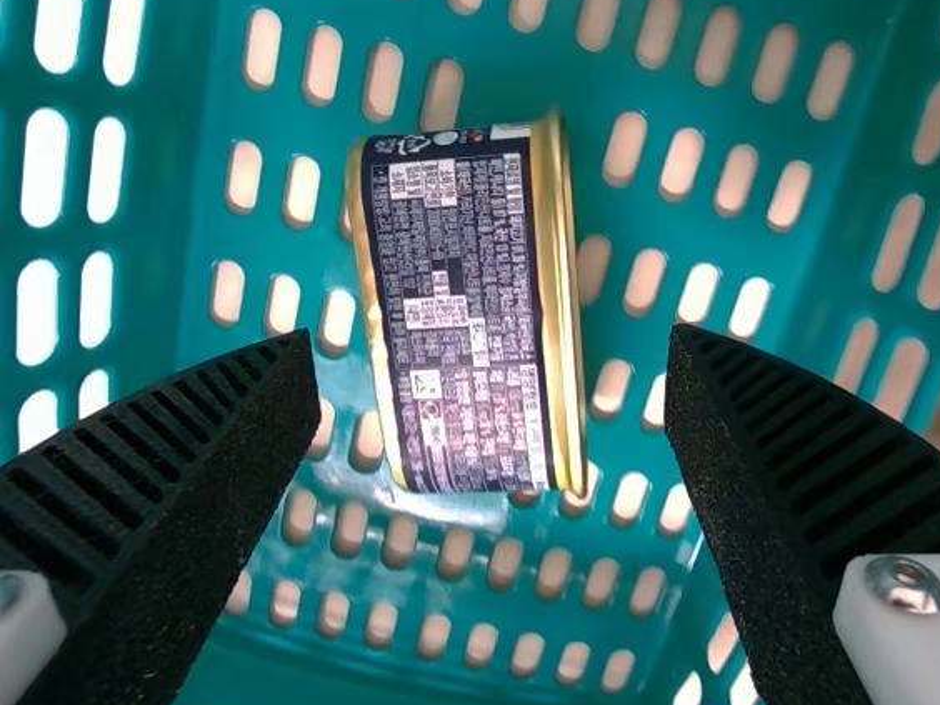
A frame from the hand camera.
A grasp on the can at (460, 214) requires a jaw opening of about 2 in.
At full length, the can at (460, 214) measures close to 4 in.
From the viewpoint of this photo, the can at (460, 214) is 6 in away.
